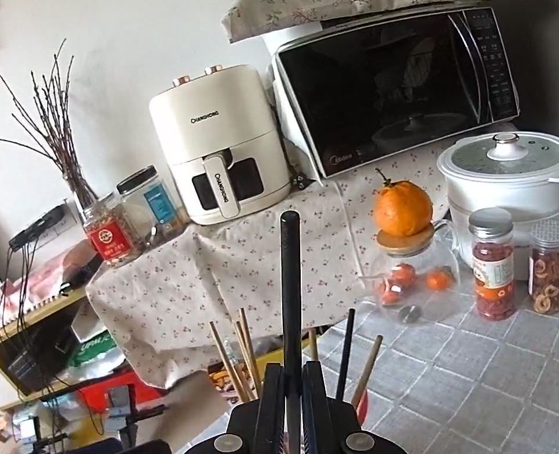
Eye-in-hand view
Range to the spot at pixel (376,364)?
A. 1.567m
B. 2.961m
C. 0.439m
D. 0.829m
C. 0.439m
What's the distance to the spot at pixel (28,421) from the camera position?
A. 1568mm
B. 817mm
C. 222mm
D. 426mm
B. 817mm
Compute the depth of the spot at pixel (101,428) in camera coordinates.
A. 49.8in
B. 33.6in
B. 33.6in
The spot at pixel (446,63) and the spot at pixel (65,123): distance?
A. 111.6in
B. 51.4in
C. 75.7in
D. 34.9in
D. 34.9in
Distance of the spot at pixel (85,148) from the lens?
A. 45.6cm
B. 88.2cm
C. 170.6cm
B. 88.2cm
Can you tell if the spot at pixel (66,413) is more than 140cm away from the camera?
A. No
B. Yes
A. No
